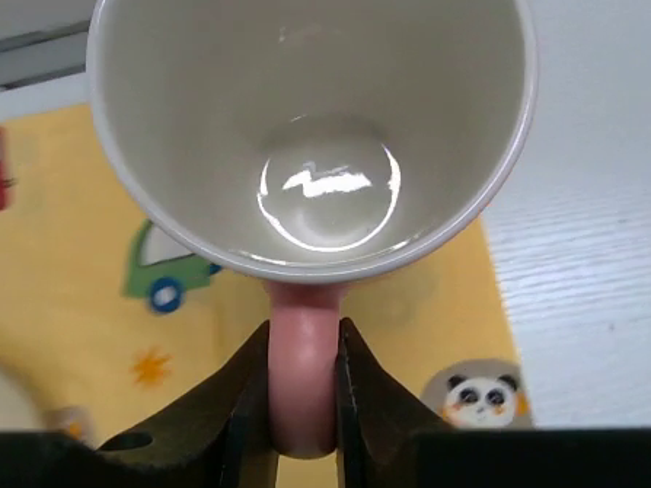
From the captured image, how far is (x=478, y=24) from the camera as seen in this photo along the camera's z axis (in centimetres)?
11.3

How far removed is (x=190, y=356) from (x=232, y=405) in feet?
0.601

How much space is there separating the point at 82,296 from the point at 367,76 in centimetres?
19.8

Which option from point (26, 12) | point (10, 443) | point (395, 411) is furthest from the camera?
point (26, 12)

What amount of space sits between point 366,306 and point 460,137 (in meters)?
0.144

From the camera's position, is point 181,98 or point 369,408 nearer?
point 369,408

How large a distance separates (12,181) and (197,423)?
27.0 cm

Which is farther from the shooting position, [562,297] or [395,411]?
[562,297]

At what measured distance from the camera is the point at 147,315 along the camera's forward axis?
271 millimetres

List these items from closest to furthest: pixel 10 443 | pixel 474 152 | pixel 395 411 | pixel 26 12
pixel 10 443, pixel 395 411, pixel 474 152, pixel 26 12

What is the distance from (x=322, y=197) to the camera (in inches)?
6.04

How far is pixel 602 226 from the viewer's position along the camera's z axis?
0.837 ft

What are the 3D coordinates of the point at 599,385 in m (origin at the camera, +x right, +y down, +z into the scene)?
(0.115, 0.059, 0.238)

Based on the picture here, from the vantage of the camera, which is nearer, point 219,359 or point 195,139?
point 195,139

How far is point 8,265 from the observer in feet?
0.947

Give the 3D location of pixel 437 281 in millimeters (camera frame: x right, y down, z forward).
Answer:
(50, 17, 257)

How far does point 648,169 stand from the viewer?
0.259m

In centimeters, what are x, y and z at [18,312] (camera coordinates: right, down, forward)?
(-15.1, 3.4, 28.1)

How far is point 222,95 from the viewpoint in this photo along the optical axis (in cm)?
13.8

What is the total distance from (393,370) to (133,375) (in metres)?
0.120

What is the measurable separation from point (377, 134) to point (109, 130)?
7.3cm

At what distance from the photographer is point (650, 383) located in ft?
0.774

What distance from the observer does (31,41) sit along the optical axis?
338 mm
